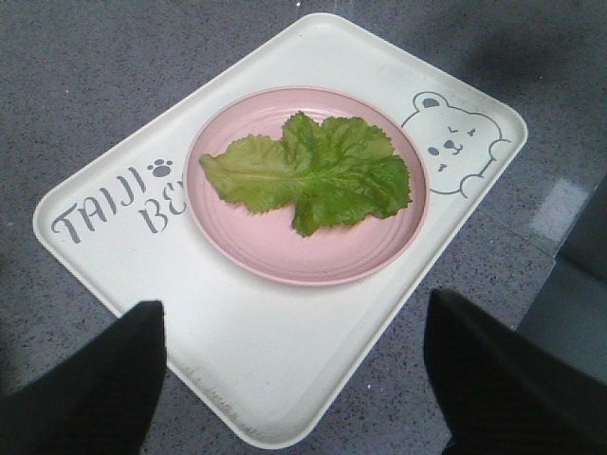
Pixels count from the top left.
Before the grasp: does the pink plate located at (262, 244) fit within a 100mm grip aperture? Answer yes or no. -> no
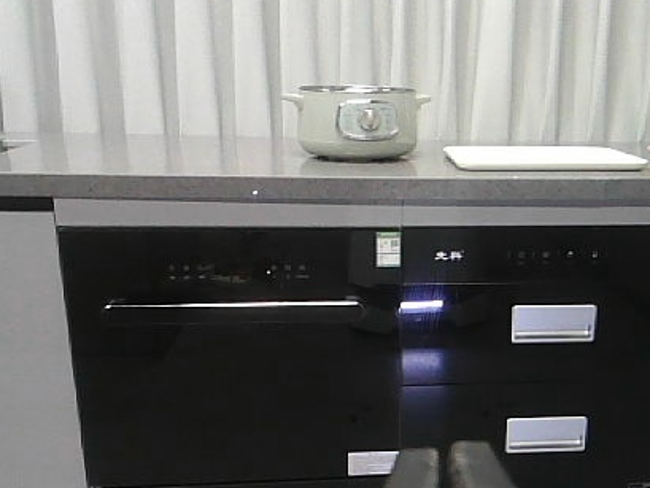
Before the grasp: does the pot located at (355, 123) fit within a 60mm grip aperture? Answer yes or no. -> no
